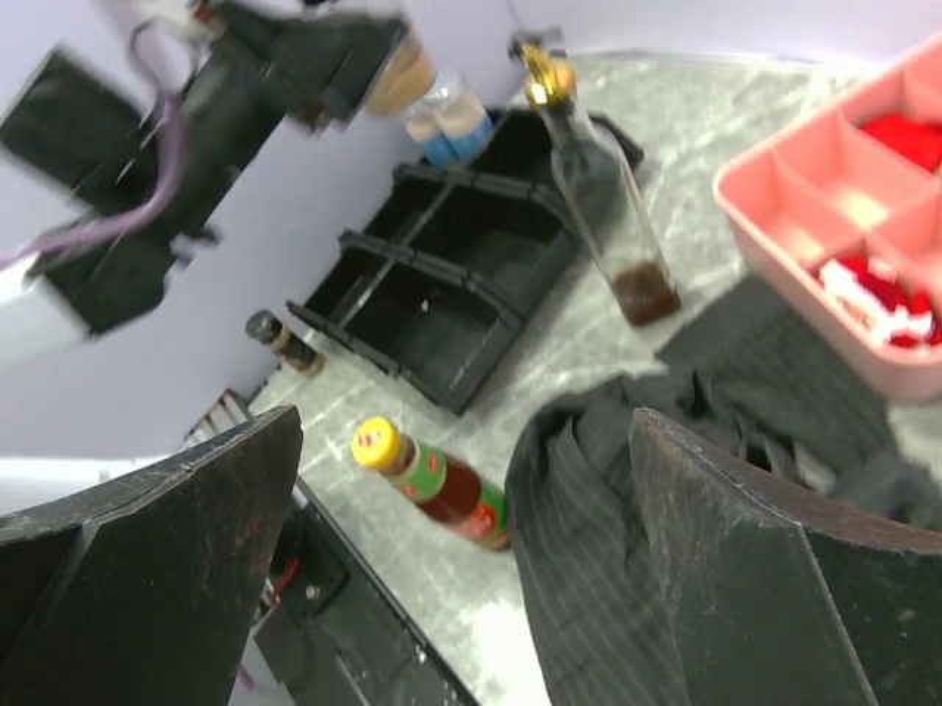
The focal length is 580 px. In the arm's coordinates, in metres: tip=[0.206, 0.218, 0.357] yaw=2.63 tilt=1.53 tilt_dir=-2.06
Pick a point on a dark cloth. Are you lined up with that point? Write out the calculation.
Dark cloth: pixel (601, 439)
Where the gripper would land, going straight down: (724, 648)
Error right in the picture ~ -0.047 m
Error up in the picture ~ 0.143 m
Picture right, in the arm's axes = (cos(yaw), sin(yaw)) = (cos(2.63), sin(2.63)) = (-0.872, 0.490)
Picture up, in the arm's axes = (-sin(yaw), cos(yaw)) = (-0.490, -0.872)
Move = error right * picture right + error up * picture up = -0.047 * (-0.872, 0.490) + 0.143 * (-0.490, -0.872) = (-0.029, -0.148) m
Goal = tip + move = (0.206, 0.218) + (-0.029, -0.148) = (0.177, 0.070) m
Length of the move = sqrt((-0.029)**2 + (-0.148)**2) = 0.151 m
Lined up (within 0.02 m)? 0.151 >= 0.02, so no
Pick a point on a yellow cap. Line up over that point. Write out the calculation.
Yellow cap: pixel (377, 443)
Where the gripper would land, going straight down: (724, 648)
Error right in the picture ~ -0.160 m
Error up in the picture ~ 0.107 m
Picture right, in the arm's axes = (cos(yaw), sin(yaw)) = (cos(2.63), sin(2.63)) = (-0.872, 0.490)
Picture up, in the arm's axes = (-sin(yaw), cos(yaw)) = (-0.490, -0.872)
Move = error right * picture right + error up * picture up = -0.160 * (-0.872, 0.490) + 0.107 * (-0.490, -0.872) = (0.087, -0.172) m
Goal = tip + move = (0.206, 0.218) + (0.087, -0.172) = (0.293, 0.046) m
Length of the move = sqrt(0.087**2 + (-0.172)**2) = 0.193 m
Lined up before moving (within 0.02 m)? 0.193 >= 0.02, so no
